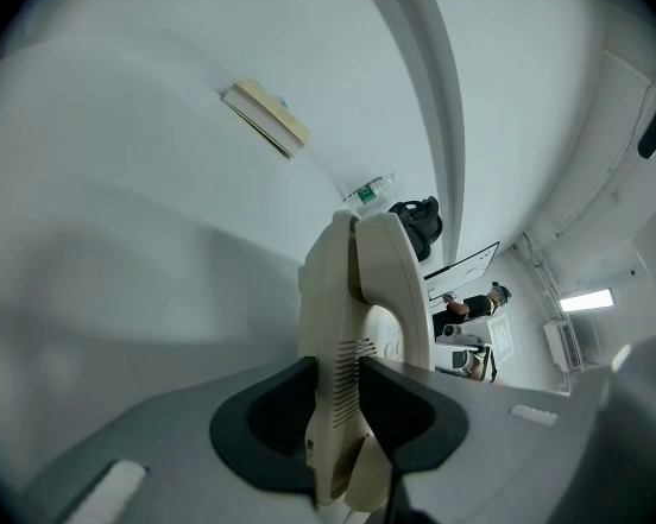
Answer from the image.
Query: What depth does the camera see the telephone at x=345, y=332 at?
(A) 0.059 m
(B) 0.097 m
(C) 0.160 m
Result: B
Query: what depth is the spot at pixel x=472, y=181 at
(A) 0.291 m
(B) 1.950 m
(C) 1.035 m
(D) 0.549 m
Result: C
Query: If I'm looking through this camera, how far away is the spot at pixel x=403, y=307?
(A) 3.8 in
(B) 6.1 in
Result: A
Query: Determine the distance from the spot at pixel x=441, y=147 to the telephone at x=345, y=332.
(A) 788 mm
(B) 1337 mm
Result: B
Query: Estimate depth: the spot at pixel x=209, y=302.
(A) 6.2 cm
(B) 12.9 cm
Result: B
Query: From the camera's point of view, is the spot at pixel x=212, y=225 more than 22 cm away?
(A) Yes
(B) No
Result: B
